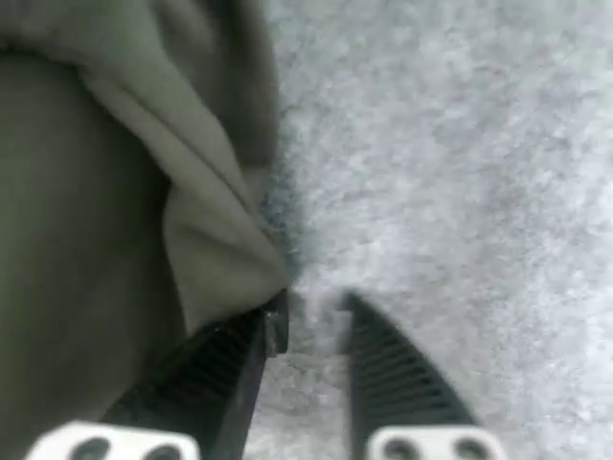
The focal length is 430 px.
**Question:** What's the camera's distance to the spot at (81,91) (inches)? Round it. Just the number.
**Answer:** 4

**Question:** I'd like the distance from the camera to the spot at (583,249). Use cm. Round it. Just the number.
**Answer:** 13

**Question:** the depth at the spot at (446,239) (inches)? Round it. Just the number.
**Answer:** 5

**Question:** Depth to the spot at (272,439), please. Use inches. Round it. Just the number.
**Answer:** 5

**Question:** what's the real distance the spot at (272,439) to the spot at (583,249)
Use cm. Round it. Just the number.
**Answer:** 11

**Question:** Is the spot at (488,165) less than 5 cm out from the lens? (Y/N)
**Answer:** N.

